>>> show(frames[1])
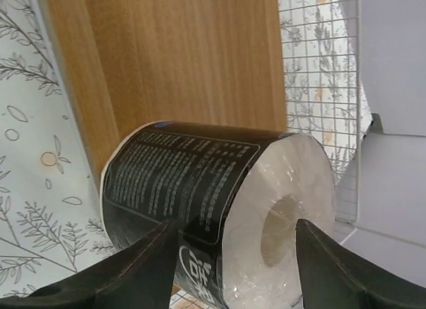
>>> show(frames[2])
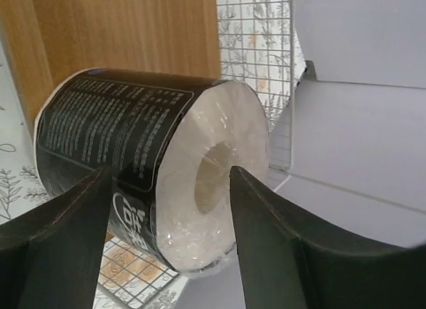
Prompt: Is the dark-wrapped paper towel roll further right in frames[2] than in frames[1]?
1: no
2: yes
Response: 1: no

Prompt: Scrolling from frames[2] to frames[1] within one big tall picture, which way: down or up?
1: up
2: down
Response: 1: up

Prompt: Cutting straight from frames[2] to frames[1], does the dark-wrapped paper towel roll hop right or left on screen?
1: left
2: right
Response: 2: right

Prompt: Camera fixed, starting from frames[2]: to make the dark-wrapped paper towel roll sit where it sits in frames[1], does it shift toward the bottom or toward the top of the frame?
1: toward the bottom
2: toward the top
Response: 1: toward the bottom

